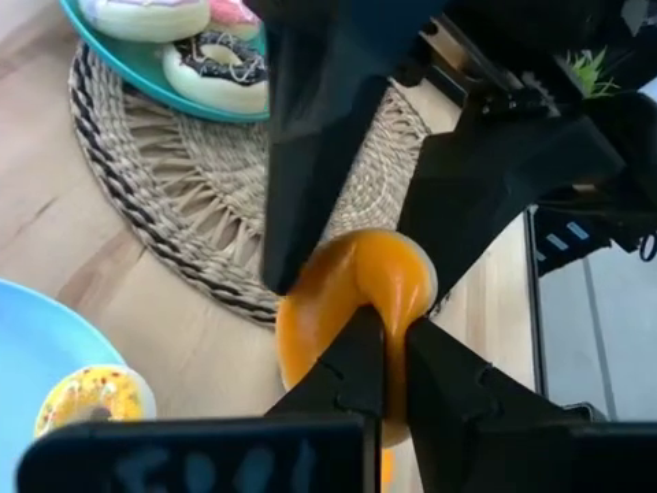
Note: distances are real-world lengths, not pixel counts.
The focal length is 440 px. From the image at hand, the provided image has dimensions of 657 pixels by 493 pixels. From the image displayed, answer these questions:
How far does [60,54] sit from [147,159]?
0.310ft

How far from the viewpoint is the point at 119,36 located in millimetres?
295

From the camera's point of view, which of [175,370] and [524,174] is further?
[175,370]

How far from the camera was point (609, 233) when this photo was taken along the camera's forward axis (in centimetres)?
72.1

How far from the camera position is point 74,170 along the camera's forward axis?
0.278 m

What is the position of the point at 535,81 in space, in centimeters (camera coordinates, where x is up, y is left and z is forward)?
(5.0, -6.3, 13.1)

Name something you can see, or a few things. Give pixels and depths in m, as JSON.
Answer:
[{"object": "orange donut", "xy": [356, 296], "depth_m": 0.106}]

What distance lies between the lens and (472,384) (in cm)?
6.7

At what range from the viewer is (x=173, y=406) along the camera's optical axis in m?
0.247

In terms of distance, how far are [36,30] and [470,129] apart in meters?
0.314

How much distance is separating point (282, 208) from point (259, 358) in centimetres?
20.0

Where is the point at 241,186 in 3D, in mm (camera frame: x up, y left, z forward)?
(44, 64, 334)

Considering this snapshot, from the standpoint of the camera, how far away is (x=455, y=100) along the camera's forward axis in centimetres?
62.9

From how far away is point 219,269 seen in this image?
29.3 centimetres

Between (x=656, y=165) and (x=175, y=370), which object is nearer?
(x=656, y=165)

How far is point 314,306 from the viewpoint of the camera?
111 millimetres

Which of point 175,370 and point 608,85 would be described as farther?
point 608,85

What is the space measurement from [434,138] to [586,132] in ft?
0.155
